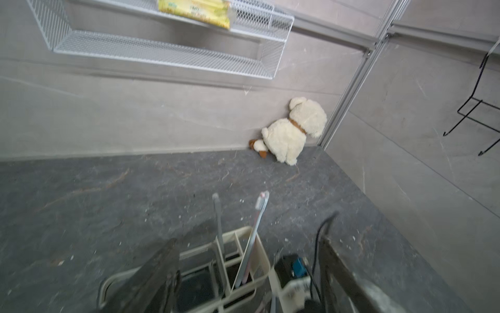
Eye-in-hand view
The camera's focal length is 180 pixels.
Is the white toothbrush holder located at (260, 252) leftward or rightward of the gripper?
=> right
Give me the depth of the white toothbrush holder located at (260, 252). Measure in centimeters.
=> 30.7 cm
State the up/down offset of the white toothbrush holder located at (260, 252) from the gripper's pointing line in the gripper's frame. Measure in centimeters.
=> down 20.2 cm
